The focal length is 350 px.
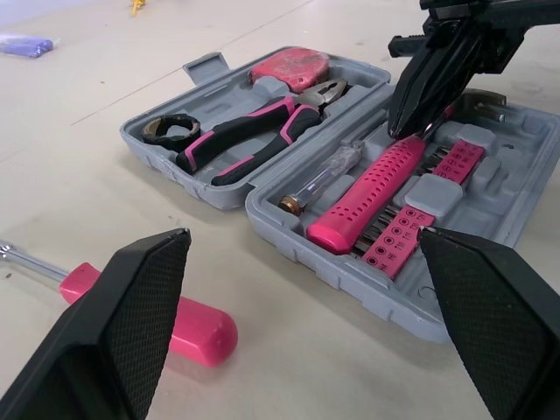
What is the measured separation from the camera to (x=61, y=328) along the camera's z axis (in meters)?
0.058

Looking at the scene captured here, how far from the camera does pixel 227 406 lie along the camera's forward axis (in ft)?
0.439

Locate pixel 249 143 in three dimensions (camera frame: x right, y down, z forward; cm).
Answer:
(-2.2, -4.9, 24.6)

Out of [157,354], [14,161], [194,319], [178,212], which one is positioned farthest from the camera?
[14,161]

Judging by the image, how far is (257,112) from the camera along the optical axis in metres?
0.249

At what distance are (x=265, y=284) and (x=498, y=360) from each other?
119 millimetres

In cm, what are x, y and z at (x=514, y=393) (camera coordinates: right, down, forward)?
(4.4, 3.4, 6.4)

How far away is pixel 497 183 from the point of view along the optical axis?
193mm

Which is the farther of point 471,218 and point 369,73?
point 369,73

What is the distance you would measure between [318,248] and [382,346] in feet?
0.165

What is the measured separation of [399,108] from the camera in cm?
20.0

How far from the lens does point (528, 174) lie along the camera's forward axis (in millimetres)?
186

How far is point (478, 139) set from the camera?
0.697 ft

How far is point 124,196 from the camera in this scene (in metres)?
0.226

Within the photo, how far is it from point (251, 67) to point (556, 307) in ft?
1.006

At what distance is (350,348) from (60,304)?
14.3 cm

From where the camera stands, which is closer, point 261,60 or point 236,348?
point 236,348

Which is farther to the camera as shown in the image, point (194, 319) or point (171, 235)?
point (194, 319)

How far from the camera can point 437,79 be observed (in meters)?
0.195

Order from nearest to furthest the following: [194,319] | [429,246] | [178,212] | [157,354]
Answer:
[157,354], [429,246], [194,319], [178,212]

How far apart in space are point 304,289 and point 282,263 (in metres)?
0.020

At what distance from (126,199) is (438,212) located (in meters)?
0.189

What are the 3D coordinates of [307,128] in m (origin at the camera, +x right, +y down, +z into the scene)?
(0.019, -0.058, 0.239)
